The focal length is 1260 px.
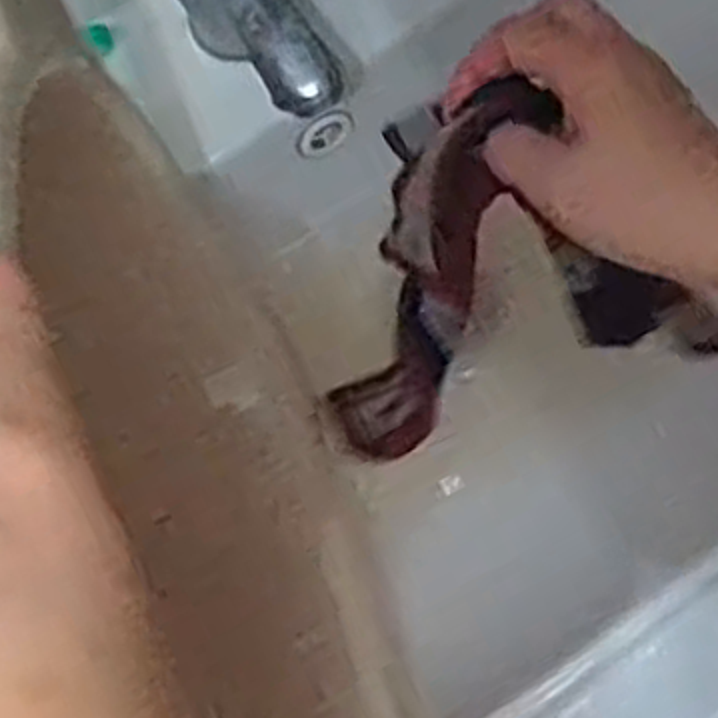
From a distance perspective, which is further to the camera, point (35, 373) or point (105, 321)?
point (105, 321)

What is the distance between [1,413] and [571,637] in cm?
41.9

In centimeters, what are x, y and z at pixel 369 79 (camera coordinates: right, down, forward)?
(0.5, -14.0, 62.5)

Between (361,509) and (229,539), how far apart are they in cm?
7.2

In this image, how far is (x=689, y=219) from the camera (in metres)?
0.420

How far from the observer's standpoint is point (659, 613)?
0.559 meters

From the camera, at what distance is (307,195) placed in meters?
0.674

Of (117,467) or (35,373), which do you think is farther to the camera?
(117,467)

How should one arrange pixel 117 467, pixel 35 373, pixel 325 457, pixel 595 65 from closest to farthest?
pixel 35 373 < pixel 595 65 < pixel 117 467 < pixel 325 457

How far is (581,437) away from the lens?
23.97 inches

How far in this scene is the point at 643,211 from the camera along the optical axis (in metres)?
0.429

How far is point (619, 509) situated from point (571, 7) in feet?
0.827

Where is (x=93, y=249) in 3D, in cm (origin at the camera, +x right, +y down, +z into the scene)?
(-10.6, -4.5, 52.6)

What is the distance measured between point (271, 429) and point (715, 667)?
21.9 centimetres

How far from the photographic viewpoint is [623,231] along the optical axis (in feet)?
1.428

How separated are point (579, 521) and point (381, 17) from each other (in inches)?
10.48

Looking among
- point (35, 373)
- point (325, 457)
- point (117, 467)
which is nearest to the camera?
point (35, 373)

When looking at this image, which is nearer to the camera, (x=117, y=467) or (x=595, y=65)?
(x=595, y=65)

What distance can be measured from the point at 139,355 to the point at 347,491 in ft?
0.390

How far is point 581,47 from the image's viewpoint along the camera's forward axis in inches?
17.33

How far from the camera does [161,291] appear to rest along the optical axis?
0.545m

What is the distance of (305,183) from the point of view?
67.3cm

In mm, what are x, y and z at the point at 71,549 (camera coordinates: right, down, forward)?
(-48, 32, 227)
